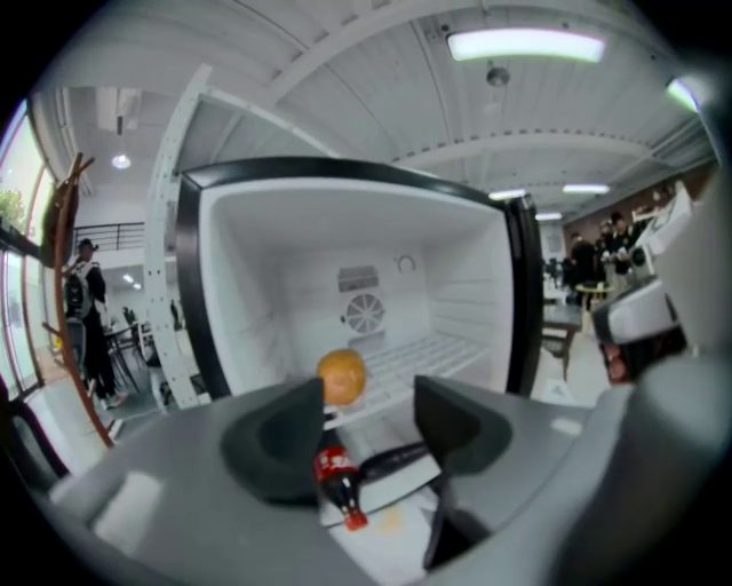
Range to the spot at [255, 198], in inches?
4.3

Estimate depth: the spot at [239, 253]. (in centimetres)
13.8

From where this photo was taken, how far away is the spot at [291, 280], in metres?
0.301

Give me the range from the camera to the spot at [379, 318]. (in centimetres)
36.3

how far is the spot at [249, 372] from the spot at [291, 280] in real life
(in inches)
8.1

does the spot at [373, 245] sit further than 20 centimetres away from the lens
Yes

